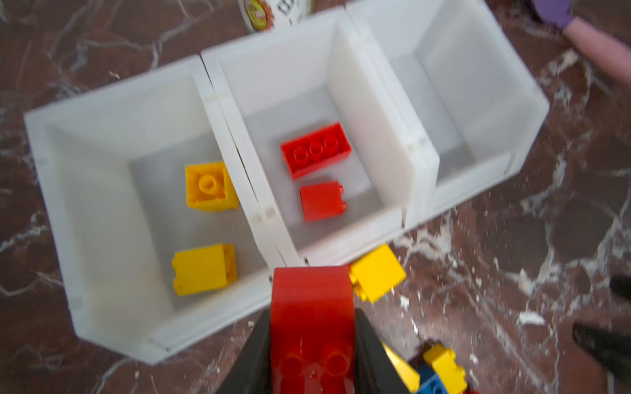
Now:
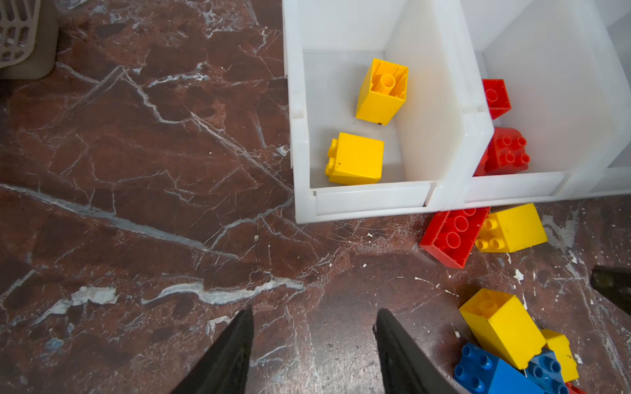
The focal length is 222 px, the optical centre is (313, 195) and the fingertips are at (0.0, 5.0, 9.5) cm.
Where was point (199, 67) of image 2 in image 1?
[34, 219]
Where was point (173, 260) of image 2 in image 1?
out of view
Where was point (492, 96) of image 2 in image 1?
[332, 144]
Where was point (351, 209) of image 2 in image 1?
[201, 329]
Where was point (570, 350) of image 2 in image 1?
[455, 363]
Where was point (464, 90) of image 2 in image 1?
[250, 197]
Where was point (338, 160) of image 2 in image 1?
[178, 282]
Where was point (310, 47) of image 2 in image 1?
[136, 156]
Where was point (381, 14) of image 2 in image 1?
[184, 111]
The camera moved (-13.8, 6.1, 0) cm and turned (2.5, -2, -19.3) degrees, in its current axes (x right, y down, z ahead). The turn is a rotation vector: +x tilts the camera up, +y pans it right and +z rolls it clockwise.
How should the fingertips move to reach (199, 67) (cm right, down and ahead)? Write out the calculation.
In image 1: (34, 219)
Lens distortion: small
With the camera's turn undone = (34, 219) rotated by (-2.5, 2, 19.3) degrees = (60, 139)
Disparity in x = 60 - 199 = -139 px
Pixels from centre = 60 - 313 = -253 px
Depth = (focal length × move right - pixels from centre × move ahead) / disparity = (222 × (-13.8) - (-253) × 0) / (-139) = (-3063.6 - 0) / (-139) = -3063.6 / (-139) = 22.0 cm
Right of the camera ≈ -11.4 cm
Down from the camera ≈ -12.0 cm
From the fingertips = (right, down, depth) - fingertips = (-11.4, -12.0, 22.0) - (0.0, 5.0, 9.5) = (-11.4, -17.0, 12.5) cm
Is that point where the fingertips would close? no
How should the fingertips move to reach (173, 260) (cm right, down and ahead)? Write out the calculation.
In image 1: out of view, so can't triangulate
Depth ≈ 18.0 cm
Right of the camera ≈ -11.5 cm
Down from the camera ≈ 4.9 cm
From the fingertips = (right, down, depth) - fingertips = (-11.5, 4.9, 18.0) - (0.0, 5.0, 9.5) = (-11.5, -0.1, 8.5) cm
Is that point where the fingertips would close? no
